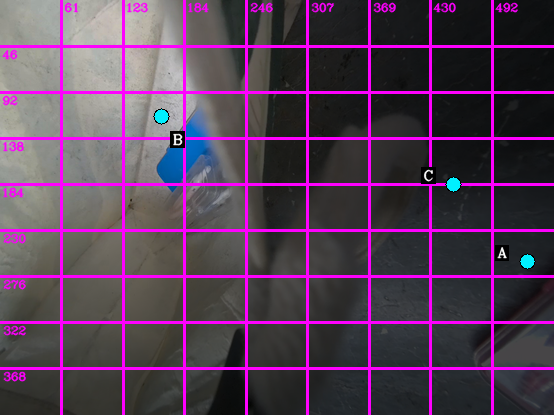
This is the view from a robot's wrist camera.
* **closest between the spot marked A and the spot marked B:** spot marked A
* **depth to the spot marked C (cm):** 17
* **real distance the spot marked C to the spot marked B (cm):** 28
